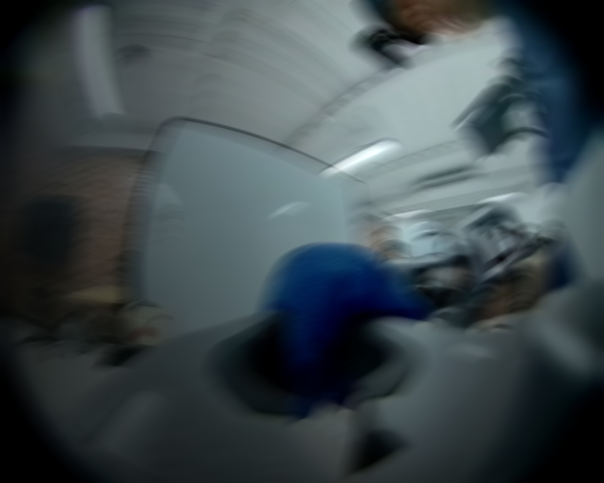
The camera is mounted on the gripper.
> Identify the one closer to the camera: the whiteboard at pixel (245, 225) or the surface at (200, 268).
The surface at (200, 268).
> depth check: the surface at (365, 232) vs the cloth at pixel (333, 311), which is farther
The surface at (365, 232).
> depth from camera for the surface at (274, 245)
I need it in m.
0.564 metres.
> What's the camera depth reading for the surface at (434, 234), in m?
4.003 metres.
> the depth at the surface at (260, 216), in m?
0.531 metres.
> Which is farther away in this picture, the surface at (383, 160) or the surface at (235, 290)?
The surface at (383, 160).
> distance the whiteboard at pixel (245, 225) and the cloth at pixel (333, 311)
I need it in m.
0.508 metres.
